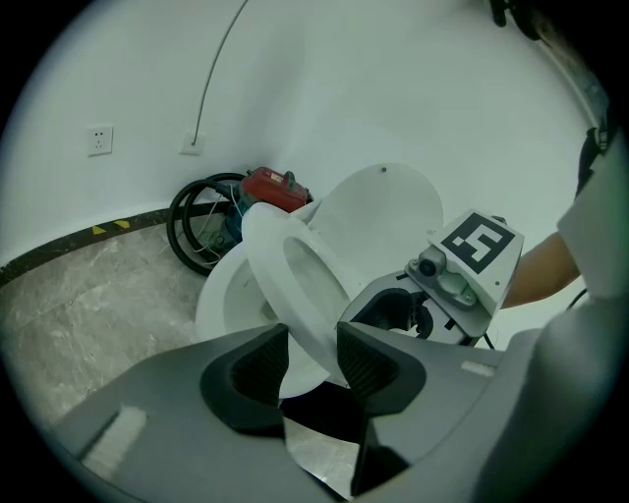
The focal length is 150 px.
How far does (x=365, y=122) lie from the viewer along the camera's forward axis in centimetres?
61.9

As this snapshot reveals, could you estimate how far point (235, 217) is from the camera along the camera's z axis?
611 mm

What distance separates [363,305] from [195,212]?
866mm

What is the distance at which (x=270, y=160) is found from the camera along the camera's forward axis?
793 millimetres

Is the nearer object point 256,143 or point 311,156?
point 256,143

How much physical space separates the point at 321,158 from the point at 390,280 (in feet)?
2.796

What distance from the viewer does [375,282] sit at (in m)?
0.165

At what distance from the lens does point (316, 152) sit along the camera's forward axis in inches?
30.83

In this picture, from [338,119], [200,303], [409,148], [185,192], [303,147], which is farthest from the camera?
[303,147]

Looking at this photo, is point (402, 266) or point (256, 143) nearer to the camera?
point (402, 266)

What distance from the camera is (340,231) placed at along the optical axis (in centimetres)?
47.5

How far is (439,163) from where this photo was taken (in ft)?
1.744

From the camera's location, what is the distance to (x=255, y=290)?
414 millimetres

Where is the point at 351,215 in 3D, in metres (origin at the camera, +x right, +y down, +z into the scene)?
(0.117, -0.114, 0.460)

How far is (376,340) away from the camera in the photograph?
6.6 cm

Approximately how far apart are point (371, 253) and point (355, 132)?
2.246 ft

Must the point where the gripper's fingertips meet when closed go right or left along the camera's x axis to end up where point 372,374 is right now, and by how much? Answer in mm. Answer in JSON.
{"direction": "right", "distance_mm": 21}

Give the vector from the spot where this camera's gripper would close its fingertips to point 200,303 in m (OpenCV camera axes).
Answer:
(-0.194, 0.032, 0.091)

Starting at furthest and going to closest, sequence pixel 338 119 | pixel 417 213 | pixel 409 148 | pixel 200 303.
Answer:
pixel 338 119, pixel 409 148, pixel 417 213, pixel 200 303

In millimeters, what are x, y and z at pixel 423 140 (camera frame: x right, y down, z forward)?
(533, -545, 532)

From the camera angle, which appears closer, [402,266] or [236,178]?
[402,266]

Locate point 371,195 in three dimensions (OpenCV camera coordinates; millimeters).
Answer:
(180, -178, 433)

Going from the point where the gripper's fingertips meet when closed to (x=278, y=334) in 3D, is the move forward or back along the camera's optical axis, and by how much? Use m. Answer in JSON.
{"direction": "back", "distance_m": 0.025}

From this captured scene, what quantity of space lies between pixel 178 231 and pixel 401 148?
3.769 feet

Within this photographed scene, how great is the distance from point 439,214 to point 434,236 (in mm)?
373

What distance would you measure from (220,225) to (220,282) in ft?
2.089

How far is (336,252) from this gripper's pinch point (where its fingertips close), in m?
0.386
